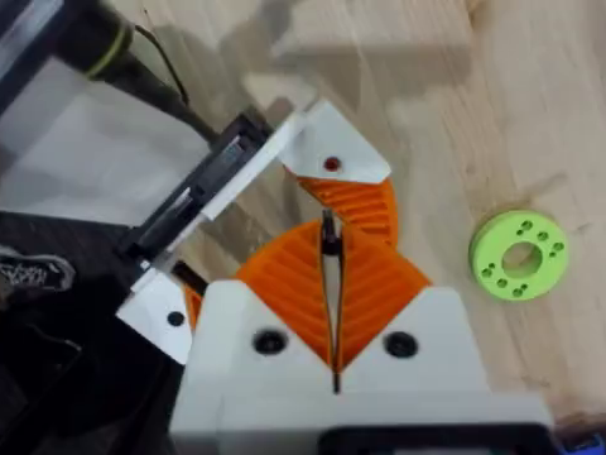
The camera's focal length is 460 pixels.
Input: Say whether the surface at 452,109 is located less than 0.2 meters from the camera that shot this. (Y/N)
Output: N
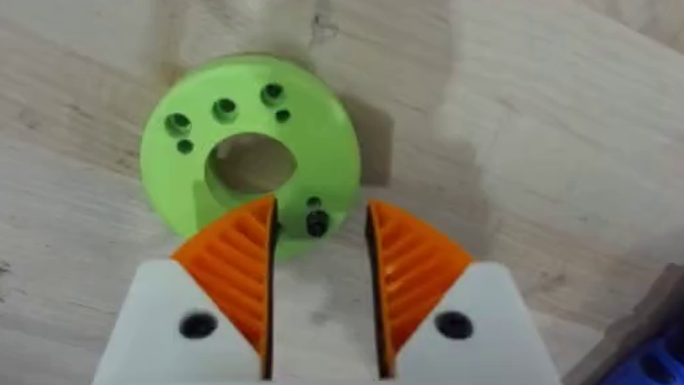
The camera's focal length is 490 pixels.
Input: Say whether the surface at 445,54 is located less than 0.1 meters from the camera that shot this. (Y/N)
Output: N
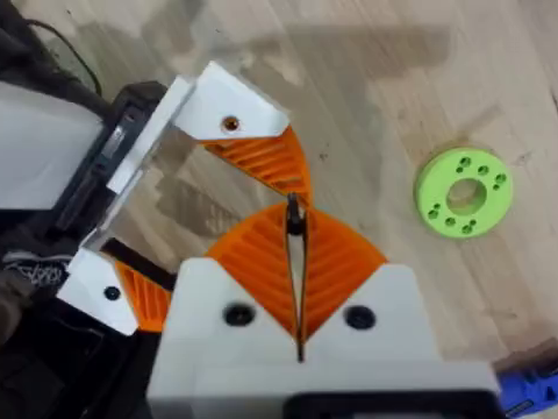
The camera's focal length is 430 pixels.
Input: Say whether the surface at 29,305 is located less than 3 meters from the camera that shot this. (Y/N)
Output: Y
